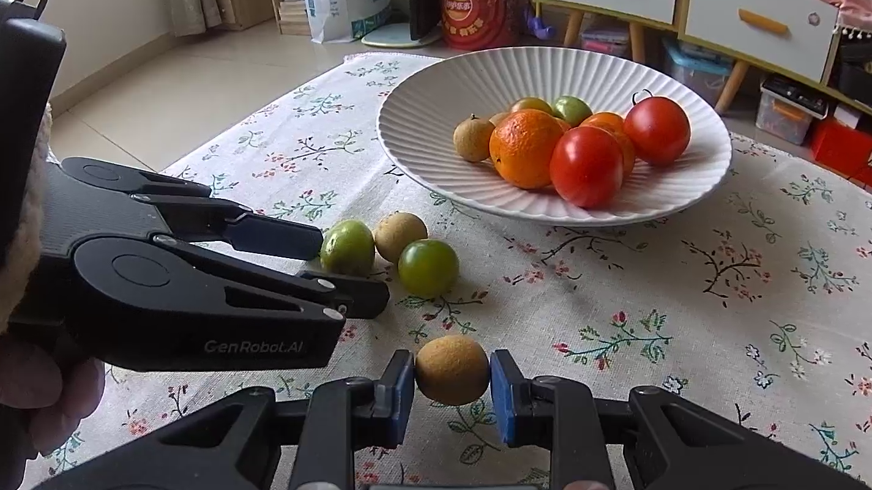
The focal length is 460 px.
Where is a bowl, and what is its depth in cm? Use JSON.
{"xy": [688, 182], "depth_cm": 19.9}
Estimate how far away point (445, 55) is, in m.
1.233
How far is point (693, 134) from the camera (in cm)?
23.7
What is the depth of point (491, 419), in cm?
16.2
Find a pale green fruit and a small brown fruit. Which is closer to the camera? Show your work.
Pale green fruit: pixel (348, 248), depth ≈ 20.4 cm
Small brown fruit: pixel (452, 370), depth ≈ 13.0 cm
Depths: 13.0 < 20.4
Answer: small brown fruit
